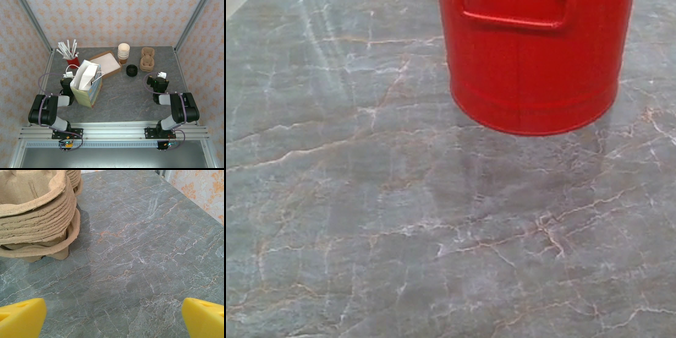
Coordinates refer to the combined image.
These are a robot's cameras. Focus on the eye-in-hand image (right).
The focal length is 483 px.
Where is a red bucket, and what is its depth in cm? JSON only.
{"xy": [535, 15], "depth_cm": 18.5}
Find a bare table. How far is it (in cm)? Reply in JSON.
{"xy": [500, 273], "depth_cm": 18.9}
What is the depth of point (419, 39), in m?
0.290
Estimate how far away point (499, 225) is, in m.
0.203
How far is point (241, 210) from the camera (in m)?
0.210
